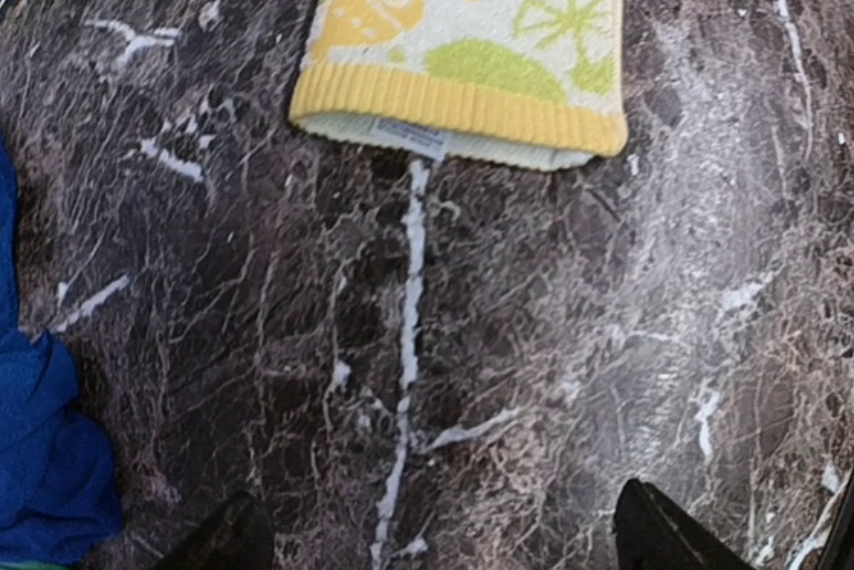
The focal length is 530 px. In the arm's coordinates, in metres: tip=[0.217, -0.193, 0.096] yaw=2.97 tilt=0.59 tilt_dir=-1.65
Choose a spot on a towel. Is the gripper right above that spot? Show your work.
Towel: pixel (468, 34)
Going straight down, the gripper lands at: (458, 435)
Offset right in the picture ~ 0.007 m
Offset up in the picture ~ 0.142 m
Picture right, in the arm's axes = (cos(yaw), sin(yaw)) = (cos(2.97), sin(2.97)) = (-0.985, 0.171)
Picture up, in the arm's axes = (-sin(yaw), cos(yaw)) = (-0.171, -0.985)
Move = offset right * picture right + offset up * picture up = 0.007 * (-0.985, 0.171) + 0.142 * (-0.171, -0.985) = (-0.031, -0.139) m
Target = tip + move = (0.217, -0.193) + (-0.031, -0.139) = (0.186, -0.332) m
Length of the move = sqrt((-0.031)**2 + (-0.139)**2) = 0.142 m
Lined up (within 0.02 m)? 0.142 >= 0.02, so no
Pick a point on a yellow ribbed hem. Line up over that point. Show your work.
Yellow ribbed hem: pixel (427, 101)
Going straight down, the gripper lands at: (458, 435)
Offset right in the picture ~ -0.008 m
Offset up in the picture ~ 0.112 m
Picture right, in the arm's axes = (cos(yaw), sin(yaw)) = (cos(2.97), sin(2.97)) = (-0.985, 0.171)
Picture up, in the arm's axes = (-sin(yaw), cos(yaw)) = (-0.171, -0.985)
Move = offset right * picture right + offset up * picture up = -0.008 * (-0.985, 0.171) + 0.112 * (-0.171, -0.985) = (-0.011, -0.112) m
Target = tip + move = (0.217, -0.193) + (-0.011, -0.112) = (0.206, -0.305) m
Length of the move = sqrt((-0.011)**2 + (-0.112)**2) = 0.113 m
Already lined up (within 0.02 m)? 0.113 >= 0.02, so no
